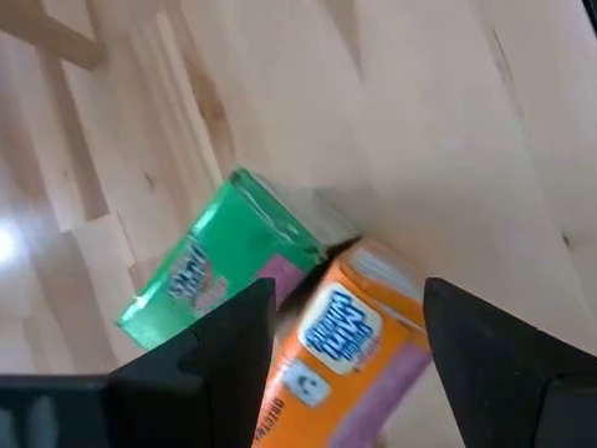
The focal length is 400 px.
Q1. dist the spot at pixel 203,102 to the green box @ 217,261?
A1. 16.5 cm.

